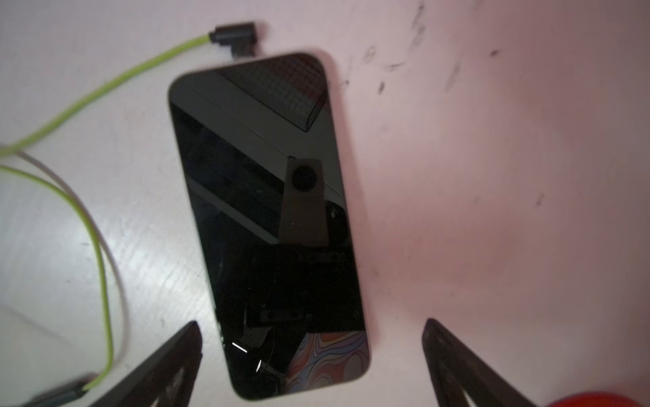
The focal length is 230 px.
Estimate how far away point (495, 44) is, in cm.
10.6
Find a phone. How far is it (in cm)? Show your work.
Position in the image: (251, 112)
Endpoints: (242, 63), (309, 389)
Size in pixels = sqrt((309 - 242)^2 + (389 - 63)^2) = 333 px
Physical size: about 15.2 cm
Distance from the camera = focal length * physical size / size in pixels = 230 * 15.2 / 333 = 10.5 cm
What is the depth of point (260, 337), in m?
0.115
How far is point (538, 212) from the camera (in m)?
0.115
